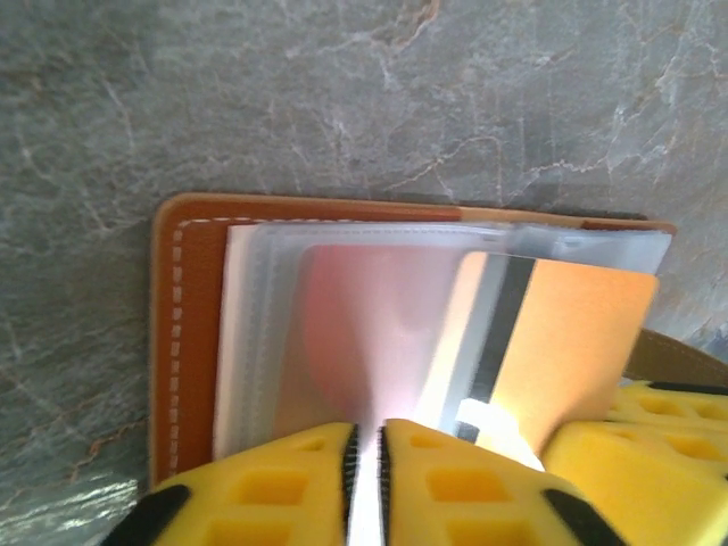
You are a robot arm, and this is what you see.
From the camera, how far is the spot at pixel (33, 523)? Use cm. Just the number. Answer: 7
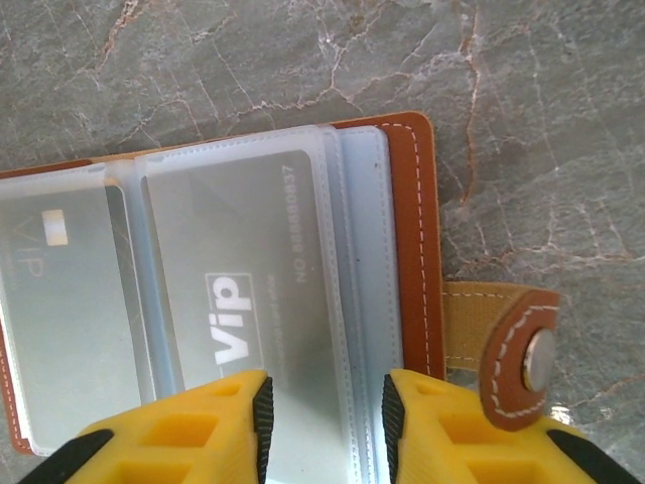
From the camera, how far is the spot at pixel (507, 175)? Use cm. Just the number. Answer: 9
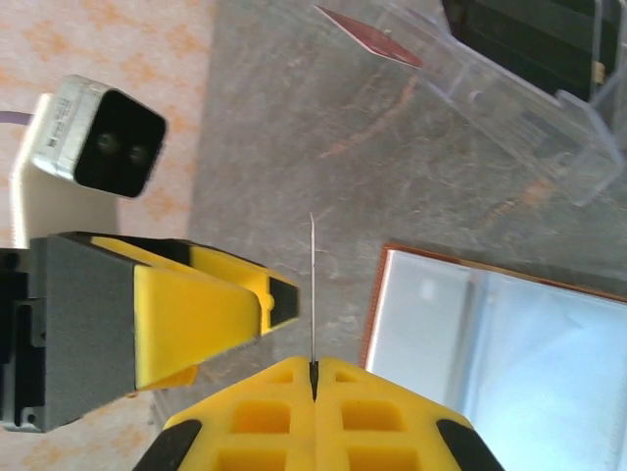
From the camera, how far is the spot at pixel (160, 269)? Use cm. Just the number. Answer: 11
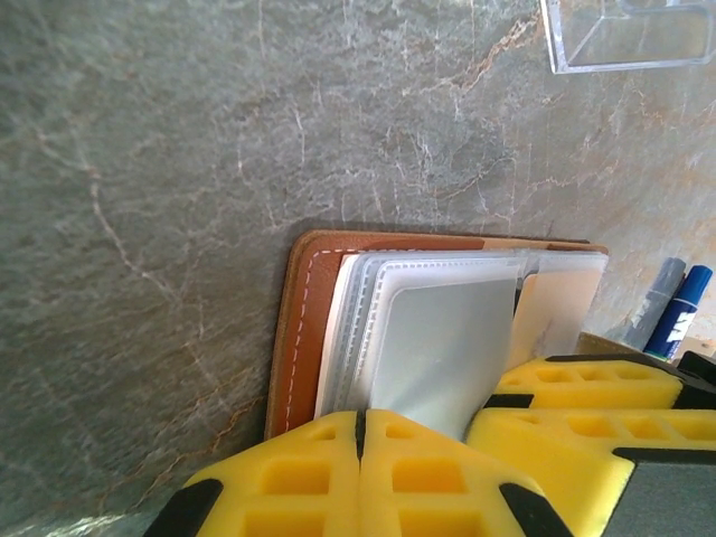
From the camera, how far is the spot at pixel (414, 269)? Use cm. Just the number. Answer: 9
